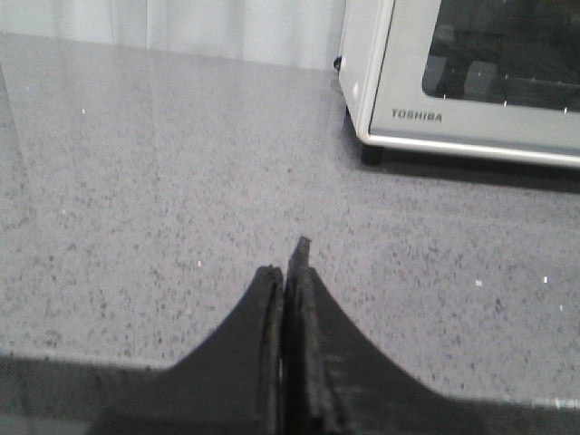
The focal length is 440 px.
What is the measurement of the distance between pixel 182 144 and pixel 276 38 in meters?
0.407

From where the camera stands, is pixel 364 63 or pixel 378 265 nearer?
pixel 378 265

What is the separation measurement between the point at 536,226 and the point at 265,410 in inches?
12.51

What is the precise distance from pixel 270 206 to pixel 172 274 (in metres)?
0.097

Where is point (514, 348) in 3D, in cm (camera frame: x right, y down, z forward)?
(10.5, 7.1, 21.0)

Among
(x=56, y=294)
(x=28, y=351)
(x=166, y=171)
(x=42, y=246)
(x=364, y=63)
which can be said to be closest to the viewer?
(x=28, y=351)

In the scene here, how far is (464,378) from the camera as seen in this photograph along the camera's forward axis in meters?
0.191

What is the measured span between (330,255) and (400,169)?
0.159 m

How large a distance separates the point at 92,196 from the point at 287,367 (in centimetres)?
24.3

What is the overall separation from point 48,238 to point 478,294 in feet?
0.788

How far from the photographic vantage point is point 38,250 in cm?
24.1

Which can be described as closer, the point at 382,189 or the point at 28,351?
the point at 28,351

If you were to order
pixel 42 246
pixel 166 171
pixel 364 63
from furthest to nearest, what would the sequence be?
pixel 364 63 → pixel 166 171 → pixel 42 246

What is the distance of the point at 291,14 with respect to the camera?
0.719 metres

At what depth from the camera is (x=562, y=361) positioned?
0.675 feet

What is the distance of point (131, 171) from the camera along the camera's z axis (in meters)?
0.337

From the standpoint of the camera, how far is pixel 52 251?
0.241 meters

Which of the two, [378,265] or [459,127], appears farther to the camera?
[459,127]

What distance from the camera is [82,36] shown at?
2.423 ft

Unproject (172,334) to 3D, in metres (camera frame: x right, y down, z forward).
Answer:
(-0.052, 0.061, 0.197)

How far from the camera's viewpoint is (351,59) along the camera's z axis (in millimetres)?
456

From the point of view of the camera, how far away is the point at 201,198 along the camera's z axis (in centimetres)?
31.2

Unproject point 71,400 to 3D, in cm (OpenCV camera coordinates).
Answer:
(-9.1, 8.4, 18.5)
